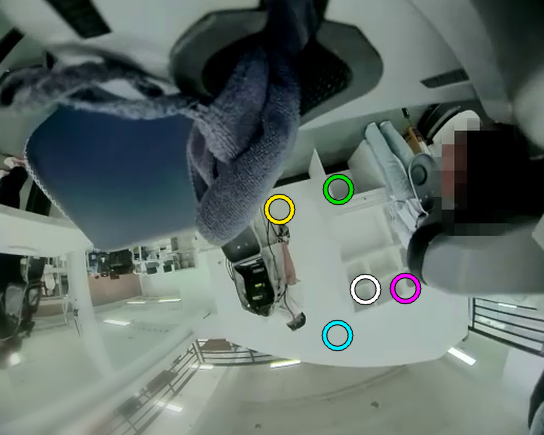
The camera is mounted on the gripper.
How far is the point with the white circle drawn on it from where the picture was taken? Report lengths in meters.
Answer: Roughly 1.71 m.
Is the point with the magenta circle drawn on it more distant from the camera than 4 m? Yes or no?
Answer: no
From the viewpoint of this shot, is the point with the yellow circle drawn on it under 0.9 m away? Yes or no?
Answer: no
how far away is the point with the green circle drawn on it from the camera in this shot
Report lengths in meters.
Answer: That's 2.04 m.
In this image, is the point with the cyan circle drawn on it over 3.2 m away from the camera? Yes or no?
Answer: no
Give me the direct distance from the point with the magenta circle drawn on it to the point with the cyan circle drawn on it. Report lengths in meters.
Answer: That's roughly 1.01 m.
